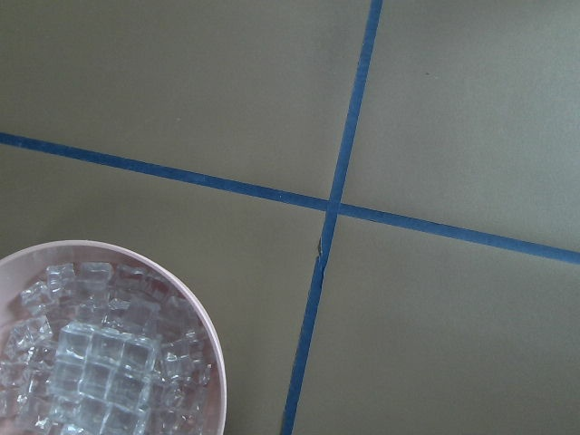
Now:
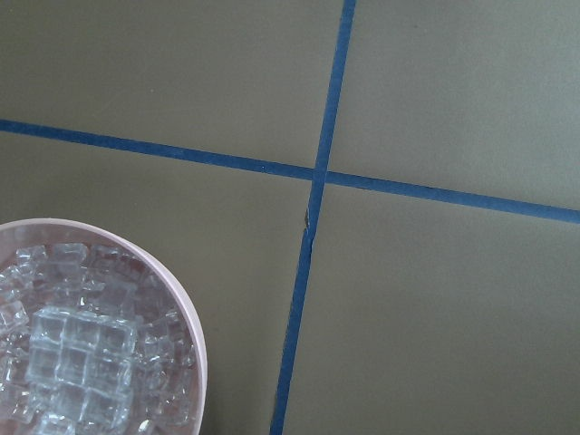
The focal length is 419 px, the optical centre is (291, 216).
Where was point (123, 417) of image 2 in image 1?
[140, 432]
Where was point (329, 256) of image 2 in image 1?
[339, 284]
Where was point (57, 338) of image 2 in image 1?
[82, 353]
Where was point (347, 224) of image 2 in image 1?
[357, 254]
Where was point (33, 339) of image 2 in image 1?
[57, 353]
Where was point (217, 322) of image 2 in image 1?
[230, 342]
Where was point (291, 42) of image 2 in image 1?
[311, 81]
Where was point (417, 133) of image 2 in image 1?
[425, 172]
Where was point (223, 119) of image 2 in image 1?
[244, 149]
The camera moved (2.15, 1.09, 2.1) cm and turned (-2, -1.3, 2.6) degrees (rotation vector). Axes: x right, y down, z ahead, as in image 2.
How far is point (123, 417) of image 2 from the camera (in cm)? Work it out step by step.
Match in image 1: (140, 432)
Lens distortion: small
With the camera's turn undone = (140, 432) rotated by (2, 1.3, -2.6) degrees = (162, 418)
Parallax in x = 162 - 123 = 39 px
Pixels from centre = 162 - 291 = -129 px
Depth = (focal length * move right - pixels from centre * move ahead) / parallax = (419 * 2.15 - (-129) * 2.1) / 39 = (900.85 - (-270.9)) / 39 = 1171.75 / 39 = 30.0 cm
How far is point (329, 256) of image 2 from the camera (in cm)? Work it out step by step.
Match in image 1: (339, 284)
Lens distortion: small
With the camera's turn undone = (339, 284) rotated by (2, 1.3, -2.6) degrees = (351, 267)
Parallax in x = 351 - 329 = 22 px
Pixels from centre = 351 - 291 = 60 px
Depth = (focal length * move right - pixels from centre * move ahead) / parallax = (419 * 2.15 - 60 * 2.1) / 22 = (900.85 - 126) / 22 = 774.85 / 22 = 35.2 cm
